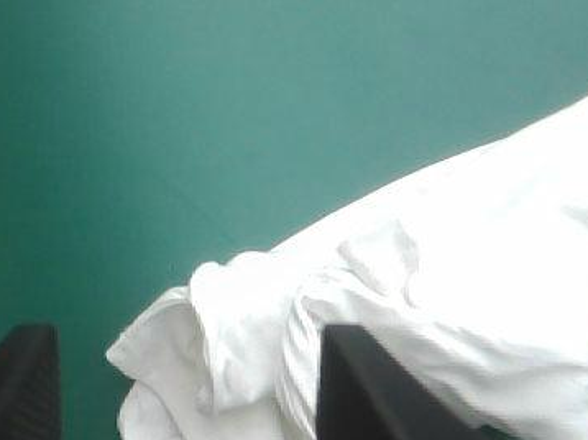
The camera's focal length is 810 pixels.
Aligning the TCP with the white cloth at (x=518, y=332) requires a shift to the right.
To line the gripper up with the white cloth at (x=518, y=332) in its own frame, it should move 0.127 m to the right and 0.098 m down.
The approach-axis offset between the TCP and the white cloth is 0.168 m.
